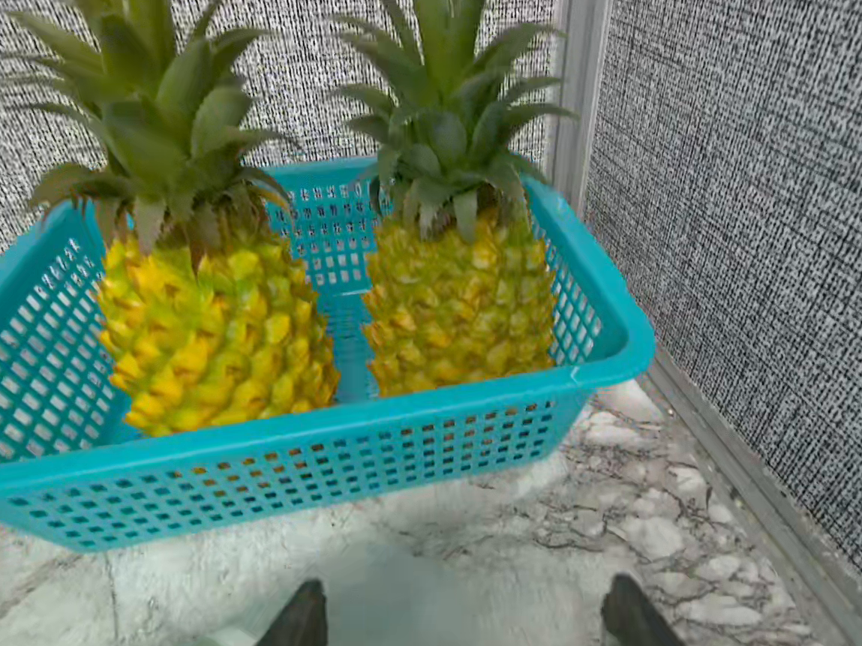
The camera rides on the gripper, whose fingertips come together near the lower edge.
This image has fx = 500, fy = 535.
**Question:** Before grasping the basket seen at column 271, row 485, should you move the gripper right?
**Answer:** no

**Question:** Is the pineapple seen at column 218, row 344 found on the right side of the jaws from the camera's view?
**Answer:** no

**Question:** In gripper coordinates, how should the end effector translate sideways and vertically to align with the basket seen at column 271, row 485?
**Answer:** left 103 mm, then down 98 mm

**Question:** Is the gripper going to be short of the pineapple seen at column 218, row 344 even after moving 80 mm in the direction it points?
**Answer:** yes

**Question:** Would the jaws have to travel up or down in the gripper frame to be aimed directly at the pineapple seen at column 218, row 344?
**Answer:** down

